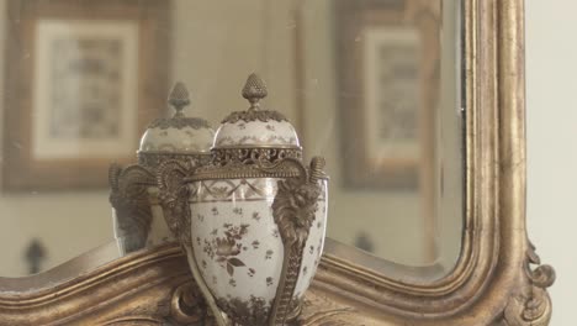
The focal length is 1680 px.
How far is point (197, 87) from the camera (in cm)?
231.5
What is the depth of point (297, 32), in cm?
236.6
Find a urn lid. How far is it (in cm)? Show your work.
Location: (255, 124)
Opposite edges: (225, 119), (295, 131)
Span in the image = sqrt((295 - 225)^2 + (131 - 119)^2) = 71 px
Actual span ≈ 9.1 cm
Distance from the camera = focal length * actual span / span in the image = 1680 * 9.1 / 71 = 215.3 cm
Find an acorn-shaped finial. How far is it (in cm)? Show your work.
Location: (254, 90)
Opposite edges: (254, 73), (254, 109)
Span in the image = 109 - 73 = 36 px
Actual span ≈ 4.7 cm
Distance from the camera = focal length * actual span / span in the image = 1680 * 4.7 / 36 = 219.3 cm
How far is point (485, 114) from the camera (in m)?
2.436
